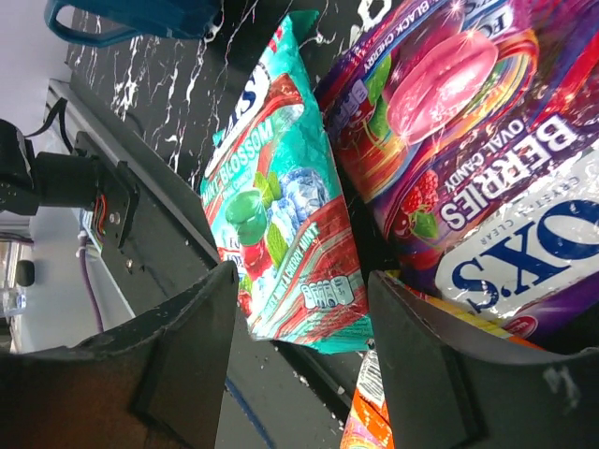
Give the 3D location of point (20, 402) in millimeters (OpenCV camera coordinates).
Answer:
(-33, 20, 42)

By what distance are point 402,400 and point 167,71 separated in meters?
0.363

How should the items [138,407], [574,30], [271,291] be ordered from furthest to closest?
[271,291], [574,30], [138,407]

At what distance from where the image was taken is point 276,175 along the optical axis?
6.75 inches

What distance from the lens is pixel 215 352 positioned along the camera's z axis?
4.50 inches

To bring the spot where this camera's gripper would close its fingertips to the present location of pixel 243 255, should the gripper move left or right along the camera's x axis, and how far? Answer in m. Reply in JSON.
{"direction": "left", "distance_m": 0.029}

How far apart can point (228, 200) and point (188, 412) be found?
12.5 cm

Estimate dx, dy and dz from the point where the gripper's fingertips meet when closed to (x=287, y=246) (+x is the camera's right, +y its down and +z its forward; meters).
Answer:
(-0.005, -0.011, 0.020)

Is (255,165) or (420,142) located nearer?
(420,142)

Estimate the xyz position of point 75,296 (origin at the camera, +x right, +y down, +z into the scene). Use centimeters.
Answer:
(-32.8, 9.7, 52.2)

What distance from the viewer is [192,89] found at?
324 mm

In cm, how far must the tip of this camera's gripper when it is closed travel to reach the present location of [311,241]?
1.9

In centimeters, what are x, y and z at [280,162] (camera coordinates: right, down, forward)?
(-1.1, -3.1, 16.9)

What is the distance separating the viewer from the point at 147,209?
1.231 ft

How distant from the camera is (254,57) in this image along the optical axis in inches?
10.60

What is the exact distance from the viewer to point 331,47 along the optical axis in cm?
22.1

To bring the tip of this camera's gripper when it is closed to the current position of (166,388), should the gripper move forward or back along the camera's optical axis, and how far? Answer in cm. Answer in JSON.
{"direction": "back", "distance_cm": 7.4}

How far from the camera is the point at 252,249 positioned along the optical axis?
186 millimetres

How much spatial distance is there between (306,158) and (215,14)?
0.207m

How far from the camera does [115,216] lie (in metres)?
0.405

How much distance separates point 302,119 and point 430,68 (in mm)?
58

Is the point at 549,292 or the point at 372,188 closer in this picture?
the point at 549,292

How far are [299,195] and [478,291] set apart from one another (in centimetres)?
8.3

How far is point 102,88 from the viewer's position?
465 mm

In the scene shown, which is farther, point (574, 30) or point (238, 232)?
point (238, 232)

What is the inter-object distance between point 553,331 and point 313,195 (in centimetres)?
10.7

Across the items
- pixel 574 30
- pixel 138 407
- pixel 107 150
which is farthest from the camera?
pixel 107 150
